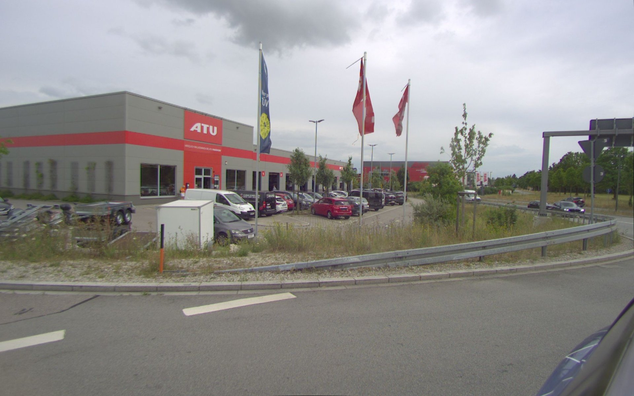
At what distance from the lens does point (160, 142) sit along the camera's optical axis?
29.7 metres

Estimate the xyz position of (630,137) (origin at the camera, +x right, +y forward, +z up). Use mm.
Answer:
(24080, 24836, 4153)

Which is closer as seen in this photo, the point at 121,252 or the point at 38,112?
the point at 121,252

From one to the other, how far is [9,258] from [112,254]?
6.91 ft

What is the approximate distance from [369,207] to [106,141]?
25.7m

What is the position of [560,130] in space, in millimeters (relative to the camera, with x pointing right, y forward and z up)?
(19778, 26158, 4891)

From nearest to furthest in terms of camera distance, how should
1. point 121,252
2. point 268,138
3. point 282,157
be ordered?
1. point 121,252
2. point 268,138
3. point 282,157

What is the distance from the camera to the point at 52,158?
101 ft

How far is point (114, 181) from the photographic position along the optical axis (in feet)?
89.3

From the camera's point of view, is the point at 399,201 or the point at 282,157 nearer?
the point at 399,201

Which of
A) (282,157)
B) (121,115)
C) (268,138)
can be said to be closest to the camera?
(268,138)

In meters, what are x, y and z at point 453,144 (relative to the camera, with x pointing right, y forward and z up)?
(5.17, 11.99, 1.75)

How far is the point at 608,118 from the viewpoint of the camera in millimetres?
25350

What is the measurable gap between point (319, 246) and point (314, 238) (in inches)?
47.8

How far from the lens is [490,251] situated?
21.9ft

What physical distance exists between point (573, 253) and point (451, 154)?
5.42 metres

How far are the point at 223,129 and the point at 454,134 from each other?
2988cm

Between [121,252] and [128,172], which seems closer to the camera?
[121,252]

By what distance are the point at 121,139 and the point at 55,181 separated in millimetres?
9950

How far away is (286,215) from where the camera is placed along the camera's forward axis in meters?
24.7

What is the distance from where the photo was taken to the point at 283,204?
1039 inches

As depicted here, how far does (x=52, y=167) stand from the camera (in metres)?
31.0

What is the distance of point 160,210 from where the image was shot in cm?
1068
